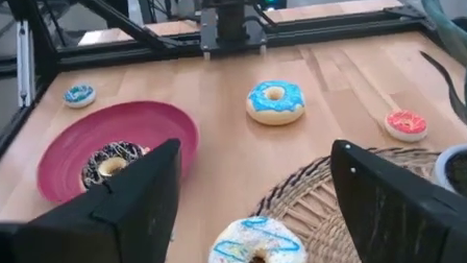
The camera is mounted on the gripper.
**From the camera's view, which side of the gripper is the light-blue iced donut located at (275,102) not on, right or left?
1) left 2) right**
1

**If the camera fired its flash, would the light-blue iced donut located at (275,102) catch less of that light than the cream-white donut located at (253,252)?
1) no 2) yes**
2

